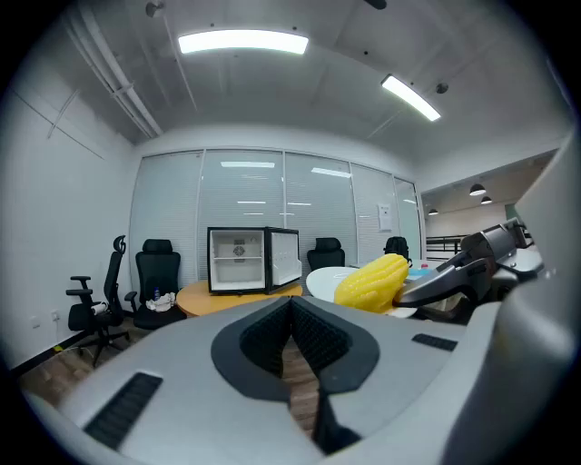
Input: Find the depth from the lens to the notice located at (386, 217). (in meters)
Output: 2.03 metres
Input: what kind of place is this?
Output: an office-like room with glass partitions
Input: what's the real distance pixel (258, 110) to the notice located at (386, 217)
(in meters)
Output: 2.67 metres
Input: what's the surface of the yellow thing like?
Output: it's covered in rows of bumps that look like kernels.
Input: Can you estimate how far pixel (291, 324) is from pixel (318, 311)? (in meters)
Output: 0.03 metres
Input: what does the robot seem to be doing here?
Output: a robot gripper seems to be holding or moving a yellow corn-shaped object near a white round table.
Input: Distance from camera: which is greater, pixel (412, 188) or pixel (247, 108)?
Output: pixel (412, 188)
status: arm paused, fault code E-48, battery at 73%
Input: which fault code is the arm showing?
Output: the fault code is E-48.
